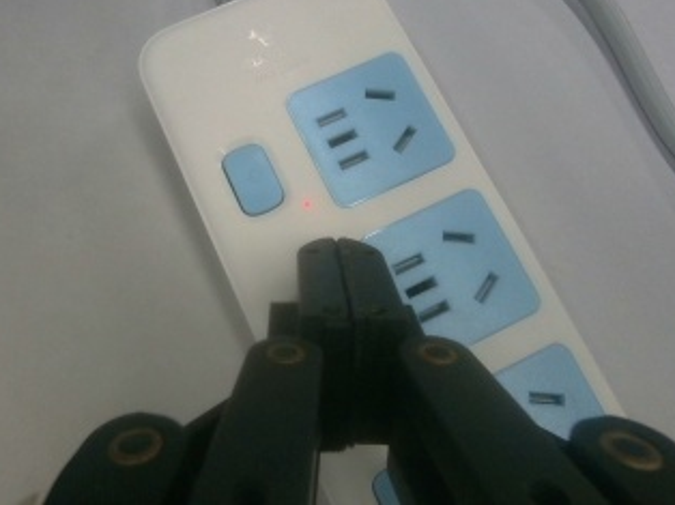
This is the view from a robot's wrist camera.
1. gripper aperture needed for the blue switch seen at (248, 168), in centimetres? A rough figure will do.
1
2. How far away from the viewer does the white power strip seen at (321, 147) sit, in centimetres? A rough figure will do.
12
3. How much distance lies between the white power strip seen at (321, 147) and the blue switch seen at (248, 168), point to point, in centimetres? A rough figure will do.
2
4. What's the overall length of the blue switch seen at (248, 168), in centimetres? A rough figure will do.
2
